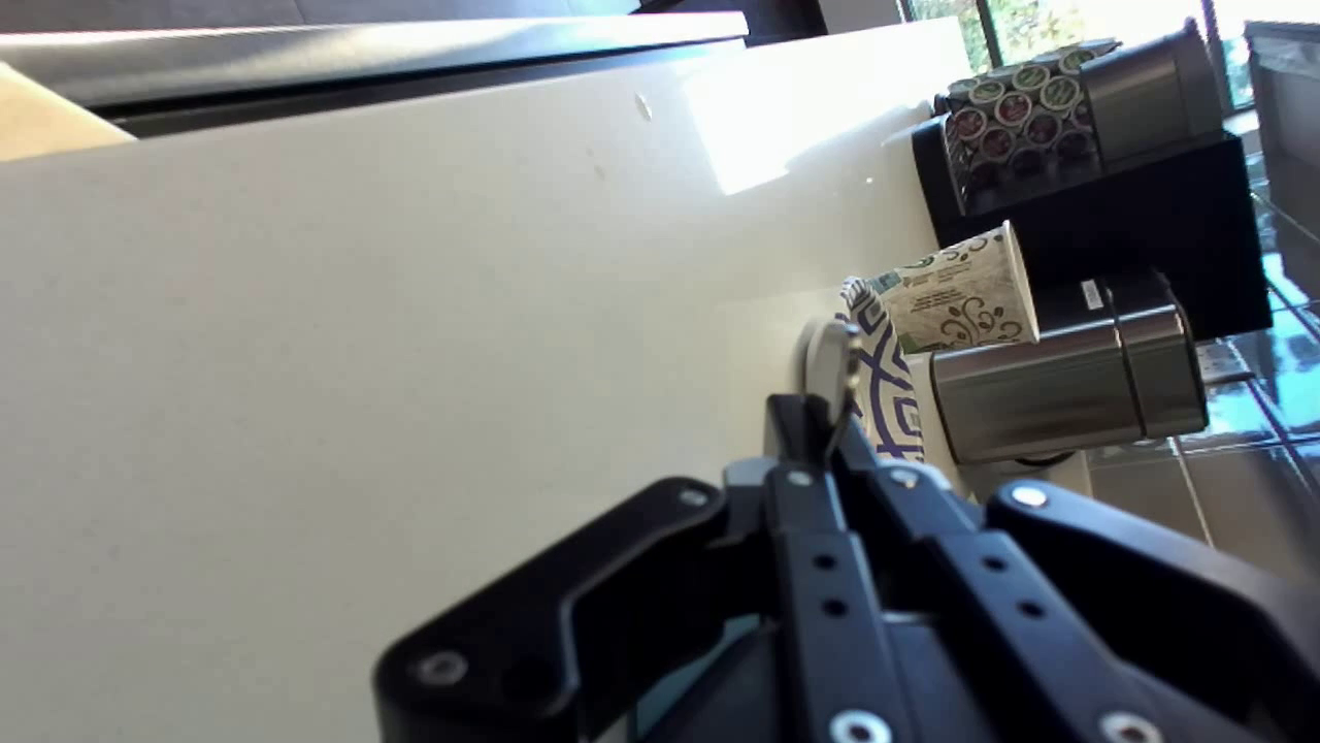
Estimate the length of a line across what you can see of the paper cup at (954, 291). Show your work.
Actual size: about 7.0 cm
Edge pixels: (938, 252), (978, 345)
Apparent size = sqrt((978 - 938)^2 + (345 - 252)^2) = 101 px
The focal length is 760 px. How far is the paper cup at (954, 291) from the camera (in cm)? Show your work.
Distance = focal length * actual size / apparent size = 760 * 7.0 / 101 = 52.7 cm
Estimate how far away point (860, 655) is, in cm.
7.8
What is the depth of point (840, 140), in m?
0.646
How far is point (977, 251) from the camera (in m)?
0.515
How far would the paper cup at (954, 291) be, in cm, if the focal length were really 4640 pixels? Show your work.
Distance = focal length * actual size / apparent size = 4640 * 7.0 / 101 = 321.6 cm
